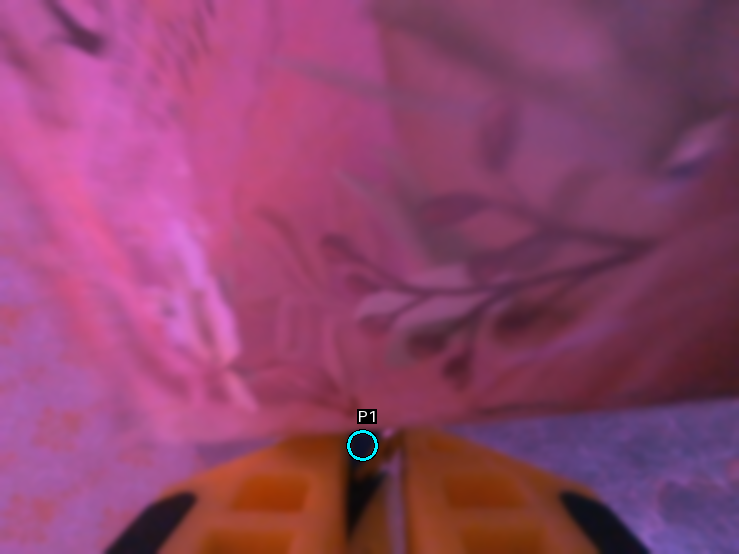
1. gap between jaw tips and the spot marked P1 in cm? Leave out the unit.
1.1
